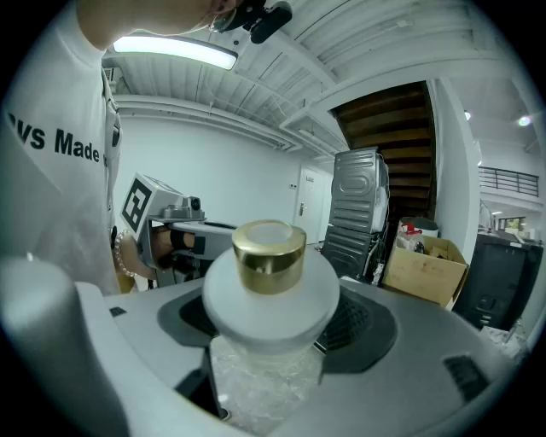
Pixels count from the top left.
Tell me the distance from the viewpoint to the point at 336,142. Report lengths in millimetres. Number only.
2336
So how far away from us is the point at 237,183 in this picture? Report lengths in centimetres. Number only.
214.1
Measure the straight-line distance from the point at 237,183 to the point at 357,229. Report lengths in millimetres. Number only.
1882
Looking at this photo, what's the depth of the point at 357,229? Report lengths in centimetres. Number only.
114.2
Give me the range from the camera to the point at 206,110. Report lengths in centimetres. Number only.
132.7
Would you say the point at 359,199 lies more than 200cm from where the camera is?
No.
